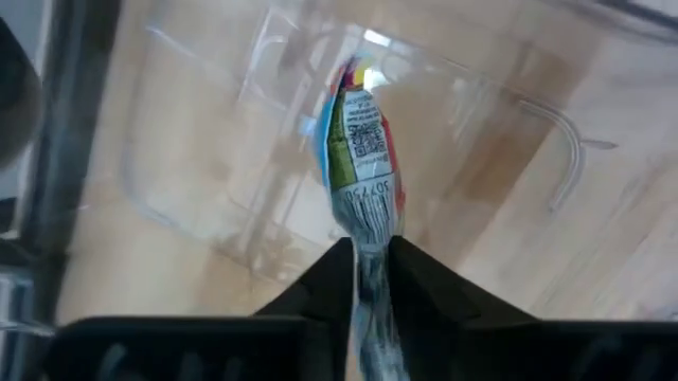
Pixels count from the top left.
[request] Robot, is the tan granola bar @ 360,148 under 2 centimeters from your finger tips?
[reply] No
